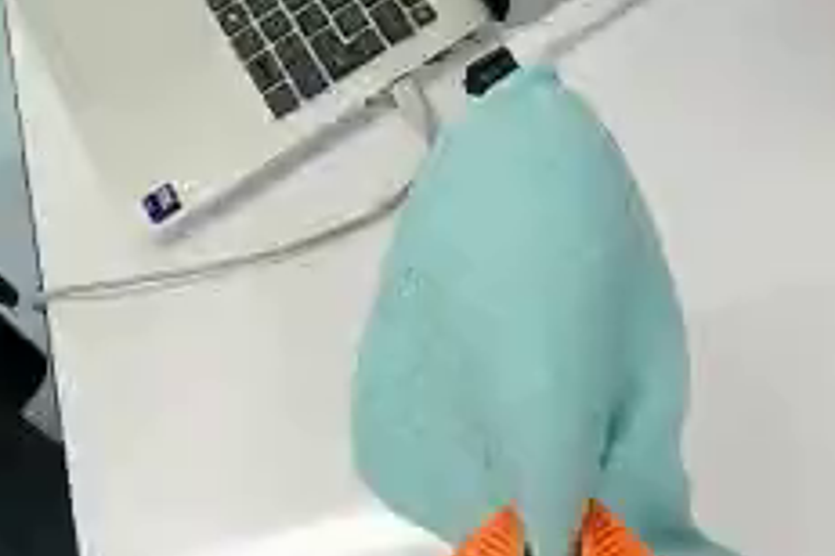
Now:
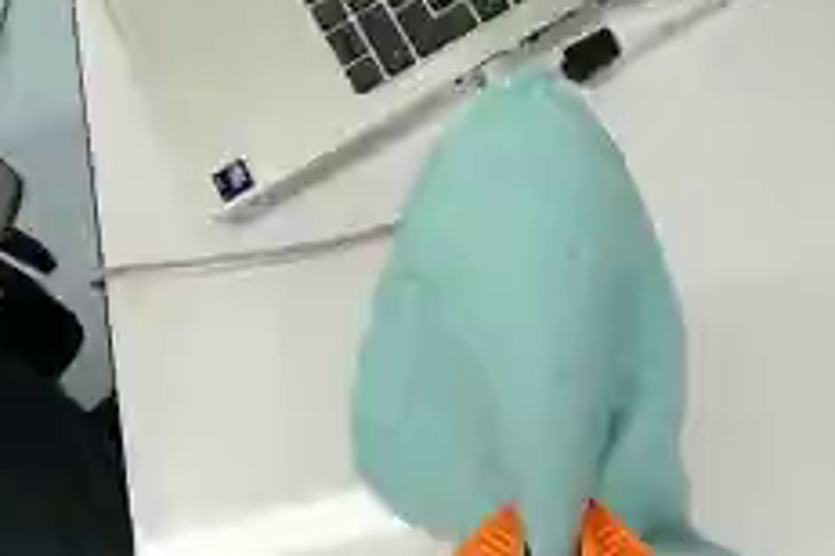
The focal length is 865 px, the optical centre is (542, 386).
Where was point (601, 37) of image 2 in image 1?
[499, 56]
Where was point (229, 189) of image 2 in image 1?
[158, 211]
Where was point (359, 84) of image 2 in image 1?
[277, 109]
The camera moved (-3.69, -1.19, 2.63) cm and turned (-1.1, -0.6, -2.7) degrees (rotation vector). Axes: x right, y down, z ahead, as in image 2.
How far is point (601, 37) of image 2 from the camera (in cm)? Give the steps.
Same point in image 1: (499, 56)
Lens distortion: small
With the camera's turn undone = (499, 56) rotated by (1.1, 0.6, 2.7) degrees = (524, 36)
Parallax in x = 524 − 601 = -77 px
Pixels from centre = 524 − 542 = -18 px
Depth = (focal length × move right − pixels from centre × move ahead) ÷ parallax = (865 × (-3.69) − (-18) × 2.63) ÷ (-77) = (-3191.85 − (-47.34)) ÷ (-77) = -3144.51 ÷ (-77) = 40.8 cm
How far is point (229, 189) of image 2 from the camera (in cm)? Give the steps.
Same point in image 1: (158, 211)
Lens distortion: small
With the camera's turn undone = (158, 211) rotated by (1.1, 0.6, 2.7) degrees = (176, 177)
Parallax in x = 176 − 229 = -53 px
Pixels from centre = 176 − 542 = -366 px
Depth = (focal length × move right − pixels from centre × move ahead) ÷ parallax = (865 × (-3.69) − (-366) × 2.63) ÷ (-53) = (-3191.85 − (-962.58)) ÷ (-53) = -2229.27 ÷ (-53) = 42.1 cm
